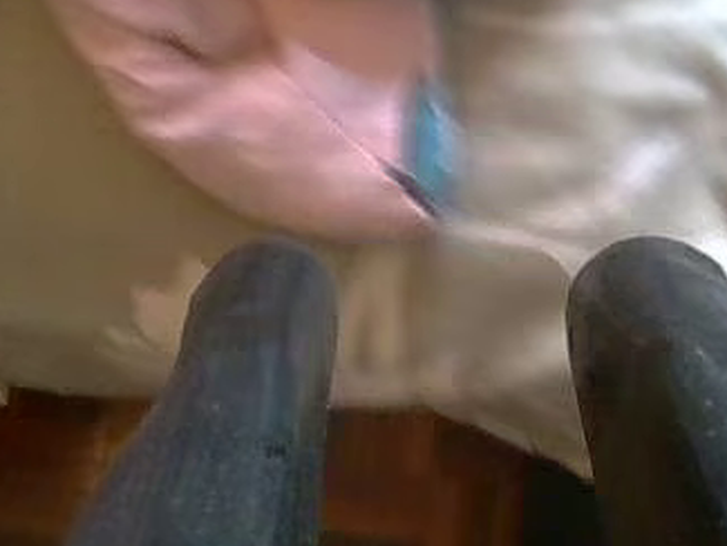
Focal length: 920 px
In camera coordinates, the spot at column 276, row 186 has a depth of 239 mm.
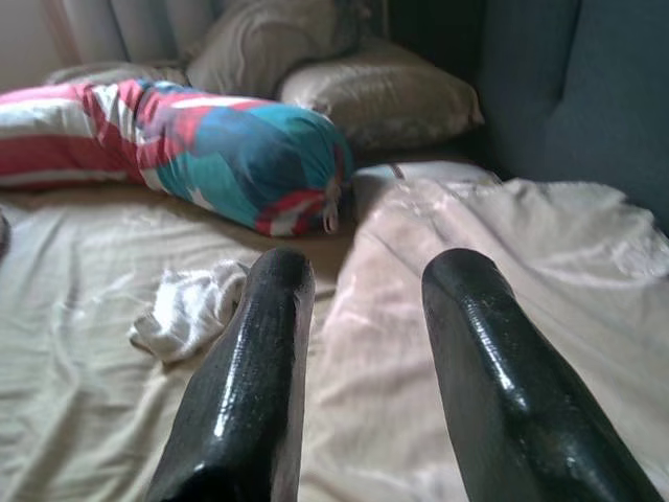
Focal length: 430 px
In camera coordinates, the spot at column 84, row 19 has a depth of 1028 mm.
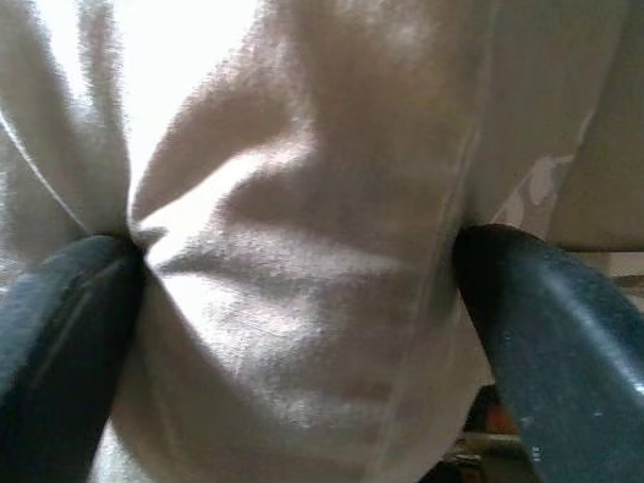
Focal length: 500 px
In camera coordinates, the spot at column 262, row 357 has a depth of 80 mm.
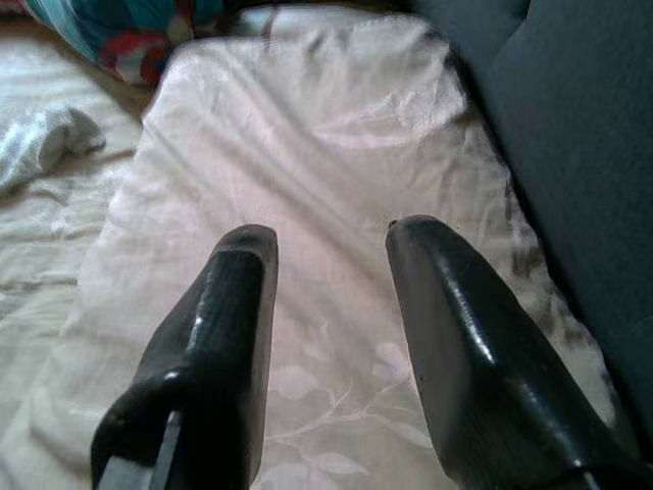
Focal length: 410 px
In camera coordinates, the spot at column 158, row 267 has a depth of 262 mm.
